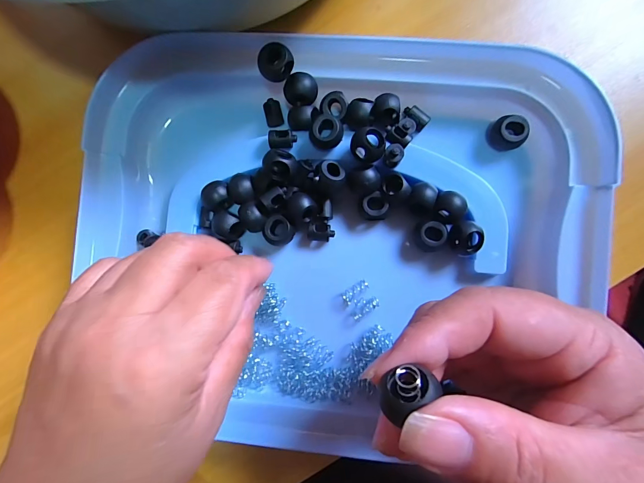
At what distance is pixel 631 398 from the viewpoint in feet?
0.32

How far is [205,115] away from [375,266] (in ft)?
0.42

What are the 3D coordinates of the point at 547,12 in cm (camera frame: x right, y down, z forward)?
(33.1, -33.7, 49.6)

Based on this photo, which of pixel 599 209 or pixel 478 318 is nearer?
pixel 478 318

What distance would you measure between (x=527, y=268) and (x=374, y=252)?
0.08 meters

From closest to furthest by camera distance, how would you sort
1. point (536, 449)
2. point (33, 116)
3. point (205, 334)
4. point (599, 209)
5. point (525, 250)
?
point (536, 449), point (205, 334), point (599, 209), point (525, 250), point (33, 116)

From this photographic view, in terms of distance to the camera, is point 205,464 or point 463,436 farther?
point 205,464

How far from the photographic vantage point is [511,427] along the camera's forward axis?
0.288ft

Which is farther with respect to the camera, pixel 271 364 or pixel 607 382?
pixel 271 364

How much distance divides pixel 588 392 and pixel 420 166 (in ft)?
0.44

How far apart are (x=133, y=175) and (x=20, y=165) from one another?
0.294ft

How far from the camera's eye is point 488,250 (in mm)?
180

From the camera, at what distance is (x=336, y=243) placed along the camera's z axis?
0.19 meters

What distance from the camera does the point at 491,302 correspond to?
0.339 feet

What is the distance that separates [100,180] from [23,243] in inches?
3.44

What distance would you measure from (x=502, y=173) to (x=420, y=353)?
5.32 inches

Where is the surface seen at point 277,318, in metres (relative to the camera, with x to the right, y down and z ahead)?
(-0.025, 0.044, 0.192)

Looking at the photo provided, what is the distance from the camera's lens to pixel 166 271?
129 mm

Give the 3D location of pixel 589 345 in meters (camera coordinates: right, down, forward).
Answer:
(0.079, 0.030, 0.099)

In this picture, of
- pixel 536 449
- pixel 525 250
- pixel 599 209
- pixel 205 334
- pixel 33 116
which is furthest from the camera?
pixel 33 116

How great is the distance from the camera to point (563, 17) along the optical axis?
473 mm

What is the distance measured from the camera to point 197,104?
191 mm

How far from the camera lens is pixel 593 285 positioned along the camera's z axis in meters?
0.16
